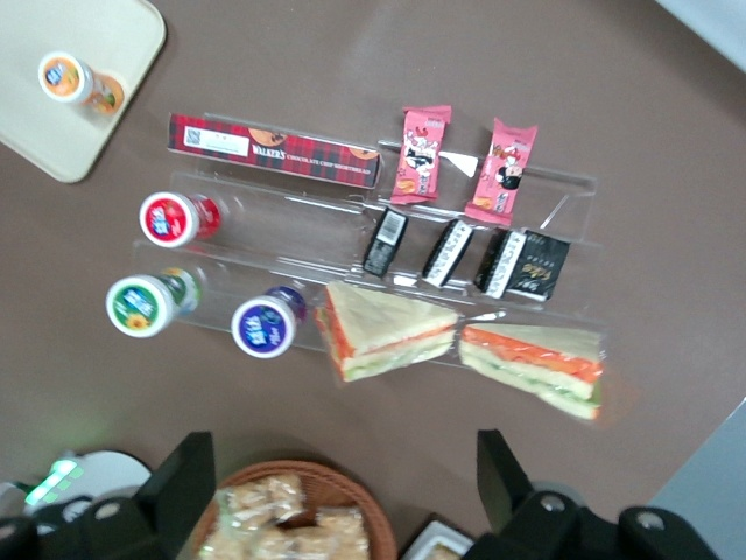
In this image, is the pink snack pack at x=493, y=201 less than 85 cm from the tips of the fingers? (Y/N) Y
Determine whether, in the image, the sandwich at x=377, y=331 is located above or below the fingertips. above
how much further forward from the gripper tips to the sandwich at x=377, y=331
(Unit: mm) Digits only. 239
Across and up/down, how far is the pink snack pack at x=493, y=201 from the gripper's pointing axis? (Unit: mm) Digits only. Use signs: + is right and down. [147, -99]
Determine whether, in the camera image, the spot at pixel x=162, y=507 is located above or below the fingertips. below
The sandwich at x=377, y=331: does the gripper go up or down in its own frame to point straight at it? down
